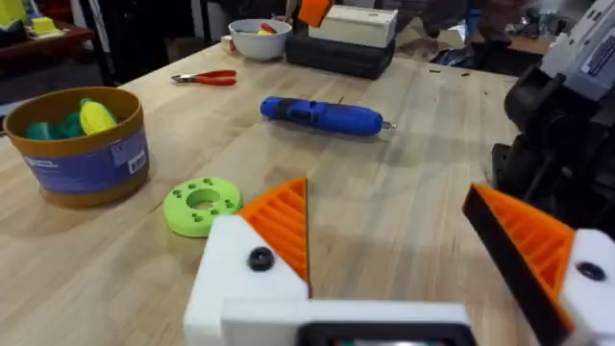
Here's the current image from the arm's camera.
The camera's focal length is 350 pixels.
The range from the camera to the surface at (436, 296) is 0.335 m.
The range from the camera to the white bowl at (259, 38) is 0.794 m.
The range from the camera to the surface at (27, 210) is 0.403 m.
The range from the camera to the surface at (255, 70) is 0.806 m.
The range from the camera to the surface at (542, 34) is 1.483 m.
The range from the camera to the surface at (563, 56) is 0.349 m.
